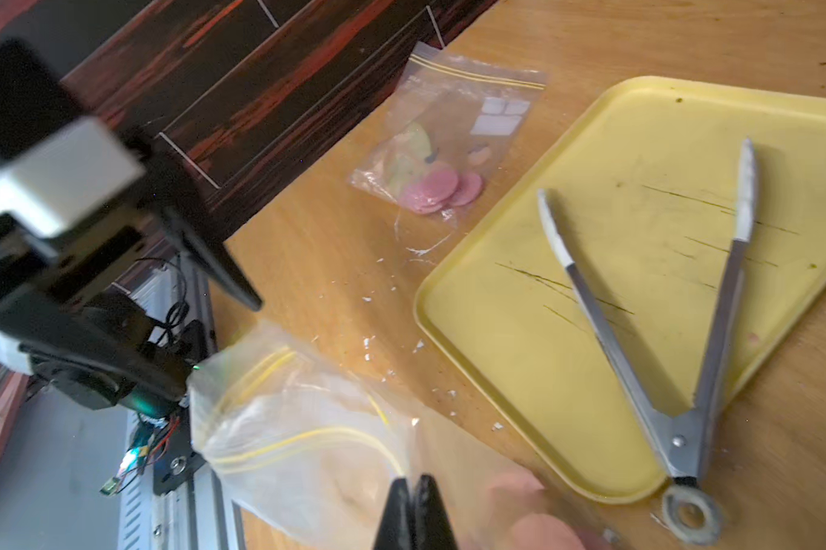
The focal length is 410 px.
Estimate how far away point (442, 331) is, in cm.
34.3
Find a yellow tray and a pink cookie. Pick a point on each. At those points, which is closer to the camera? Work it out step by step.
Yellow tray: pixel (637, 170), depth ≈ 33.8 cm
Pink cookie: pixel (468, 190), depth ≈ 42.6 cm
Depths: 33.8 < 42.6
Closer: yellow tray
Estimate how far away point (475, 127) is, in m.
0.486
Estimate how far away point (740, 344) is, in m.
0.236
